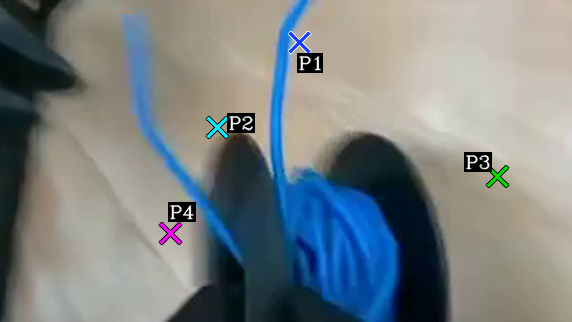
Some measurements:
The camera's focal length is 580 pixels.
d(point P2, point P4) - 57 mm.
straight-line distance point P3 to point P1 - 85 mm.
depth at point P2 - 229 mm.
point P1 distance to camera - 193 mm.
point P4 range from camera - 253 mm.
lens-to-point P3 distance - 132 mm.
